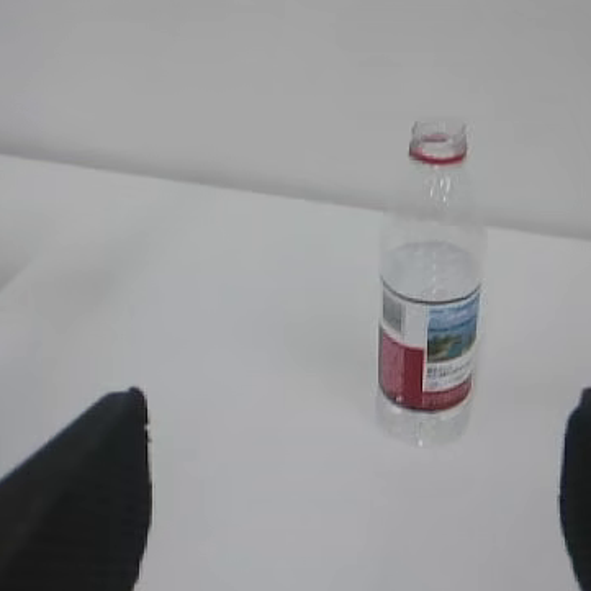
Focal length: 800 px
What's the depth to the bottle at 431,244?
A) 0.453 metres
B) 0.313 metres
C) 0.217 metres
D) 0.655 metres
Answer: A)
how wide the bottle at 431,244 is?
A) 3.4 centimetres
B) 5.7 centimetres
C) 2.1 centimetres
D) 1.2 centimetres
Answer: B)
